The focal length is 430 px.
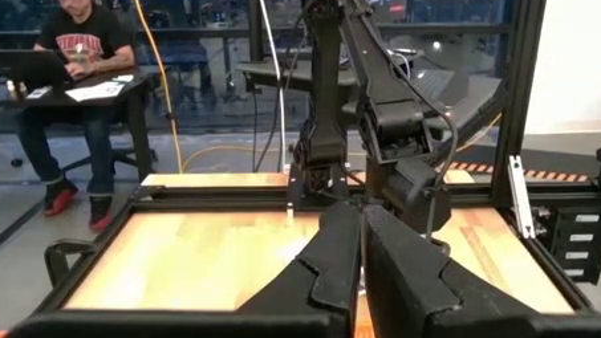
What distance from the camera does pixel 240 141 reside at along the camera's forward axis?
3.393 meters

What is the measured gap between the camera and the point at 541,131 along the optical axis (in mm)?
3352

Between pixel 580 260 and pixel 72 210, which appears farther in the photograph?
pixel 72 210

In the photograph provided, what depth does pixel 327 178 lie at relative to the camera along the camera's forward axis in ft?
2.650

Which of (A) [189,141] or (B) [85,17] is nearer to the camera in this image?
(B) [85,17]

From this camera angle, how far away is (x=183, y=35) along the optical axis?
3.442 metres

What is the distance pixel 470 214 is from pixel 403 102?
1.196 ft

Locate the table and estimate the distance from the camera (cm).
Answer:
(93, 96), 188.2 cm

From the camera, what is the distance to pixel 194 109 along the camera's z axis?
3670 millimetres

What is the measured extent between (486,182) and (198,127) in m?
3.142

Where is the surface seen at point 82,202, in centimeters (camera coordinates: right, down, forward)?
(-128.6, 19.4, 261.6)

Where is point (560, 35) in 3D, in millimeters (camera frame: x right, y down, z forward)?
(1950, -1004, 3059)

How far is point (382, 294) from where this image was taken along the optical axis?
8.3cm

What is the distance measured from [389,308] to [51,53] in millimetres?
2178

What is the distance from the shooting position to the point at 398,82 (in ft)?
1.658

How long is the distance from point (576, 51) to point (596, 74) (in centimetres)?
26.6

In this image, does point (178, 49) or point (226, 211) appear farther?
point (178, 49)

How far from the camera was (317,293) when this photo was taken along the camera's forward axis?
62 mm
